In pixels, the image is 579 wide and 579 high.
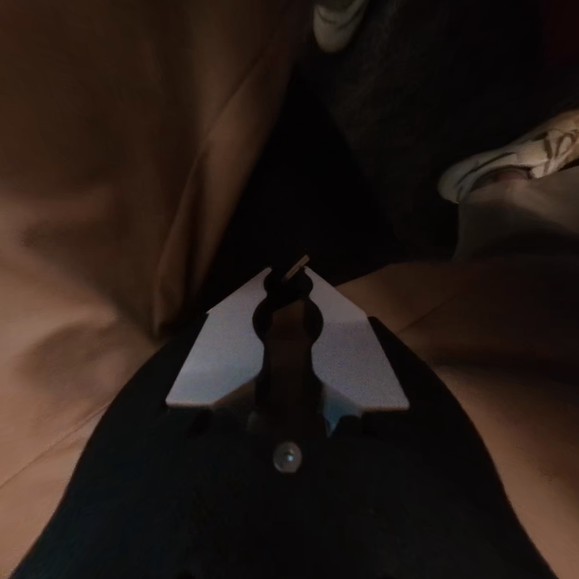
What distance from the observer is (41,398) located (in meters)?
0.097

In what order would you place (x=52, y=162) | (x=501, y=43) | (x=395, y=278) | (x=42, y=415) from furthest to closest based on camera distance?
1. (x=501, y=43)
2. (x=395, y=278)
3. (x=42, y=415)
4. (x=52, y=162)

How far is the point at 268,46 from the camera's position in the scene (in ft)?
0.287

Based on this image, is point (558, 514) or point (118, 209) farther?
point (558, 514)

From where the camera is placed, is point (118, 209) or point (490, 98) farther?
point (490, 98)

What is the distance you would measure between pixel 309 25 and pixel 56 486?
757 mm

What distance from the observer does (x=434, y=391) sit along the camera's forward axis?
67 mm

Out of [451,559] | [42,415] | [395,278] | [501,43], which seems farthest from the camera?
[501,43]

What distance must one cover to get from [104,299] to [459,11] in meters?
0.744

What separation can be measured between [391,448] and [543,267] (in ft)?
0.614

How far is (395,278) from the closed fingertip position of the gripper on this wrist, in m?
0.075

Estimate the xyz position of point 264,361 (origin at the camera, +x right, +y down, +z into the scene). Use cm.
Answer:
(-0.8, 2.2, 7.5)

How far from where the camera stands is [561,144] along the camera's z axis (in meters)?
0.428

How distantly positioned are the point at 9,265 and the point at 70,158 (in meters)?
0.045

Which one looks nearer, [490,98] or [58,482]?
[58,482]

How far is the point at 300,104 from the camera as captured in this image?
0.145 meters

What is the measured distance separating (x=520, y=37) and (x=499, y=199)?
37.9cm

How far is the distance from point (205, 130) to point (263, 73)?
30 millimetres

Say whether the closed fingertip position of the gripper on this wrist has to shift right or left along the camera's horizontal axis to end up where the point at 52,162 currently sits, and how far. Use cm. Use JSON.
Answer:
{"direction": "left", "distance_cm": 7.4}

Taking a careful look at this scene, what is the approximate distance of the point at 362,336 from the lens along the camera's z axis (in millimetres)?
85

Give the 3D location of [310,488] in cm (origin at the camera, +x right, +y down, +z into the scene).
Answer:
(0.4, 3.7, 4.6)

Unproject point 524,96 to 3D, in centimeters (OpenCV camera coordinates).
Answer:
(47.3, -38.9, 48.8)

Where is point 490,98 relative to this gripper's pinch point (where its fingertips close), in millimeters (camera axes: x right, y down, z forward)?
(411, -377, 345)

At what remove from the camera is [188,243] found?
4.67 inches

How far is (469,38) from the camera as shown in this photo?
0.466m

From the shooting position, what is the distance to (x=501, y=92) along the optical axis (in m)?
0.491

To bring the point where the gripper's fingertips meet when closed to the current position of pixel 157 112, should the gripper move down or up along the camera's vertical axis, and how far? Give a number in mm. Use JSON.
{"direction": "up", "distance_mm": 47}
